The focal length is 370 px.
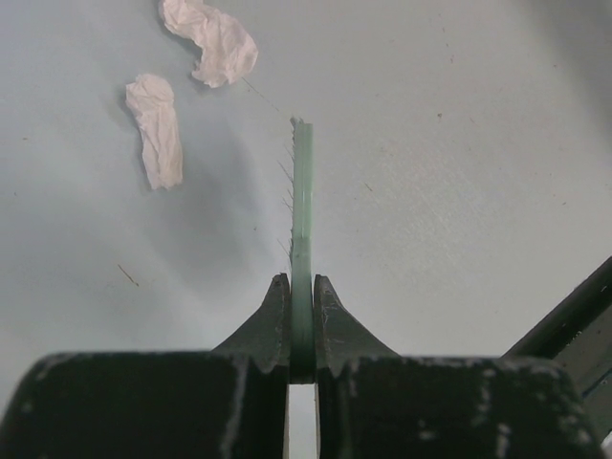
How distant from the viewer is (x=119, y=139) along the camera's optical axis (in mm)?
330

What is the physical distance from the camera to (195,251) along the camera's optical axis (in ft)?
1.135

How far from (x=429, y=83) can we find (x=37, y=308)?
16.69 inches

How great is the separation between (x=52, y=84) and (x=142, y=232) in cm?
14.7

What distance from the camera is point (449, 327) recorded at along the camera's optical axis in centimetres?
39.4

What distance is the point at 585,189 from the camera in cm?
41.1

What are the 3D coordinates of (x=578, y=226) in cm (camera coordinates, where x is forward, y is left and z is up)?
(41.3, -30.0, 0.7)

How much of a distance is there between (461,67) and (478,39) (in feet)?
0.114

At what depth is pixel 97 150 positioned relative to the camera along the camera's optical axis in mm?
327

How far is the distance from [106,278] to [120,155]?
0.111 meters

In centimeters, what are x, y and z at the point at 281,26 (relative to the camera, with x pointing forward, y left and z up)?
(34.7, 2.6, 19.3)

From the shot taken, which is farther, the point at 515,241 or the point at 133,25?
the point at 515,241

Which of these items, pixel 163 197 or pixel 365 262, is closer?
pixel 163 197

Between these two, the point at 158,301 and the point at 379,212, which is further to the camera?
the point at 379,212

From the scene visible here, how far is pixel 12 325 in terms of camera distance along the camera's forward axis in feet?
1.064

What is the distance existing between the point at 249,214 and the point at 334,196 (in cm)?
8.4

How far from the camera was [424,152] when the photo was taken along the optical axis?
0.377 m

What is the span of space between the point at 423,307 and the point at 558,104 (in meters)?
0.264

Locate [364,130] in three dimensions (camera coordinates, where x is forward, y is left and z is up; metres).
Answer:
(0.366, -0.054, 0.100)

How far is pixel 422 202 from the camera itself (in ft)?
1.247

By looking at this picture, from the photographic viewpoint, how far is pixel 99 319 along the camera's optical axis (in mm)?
336
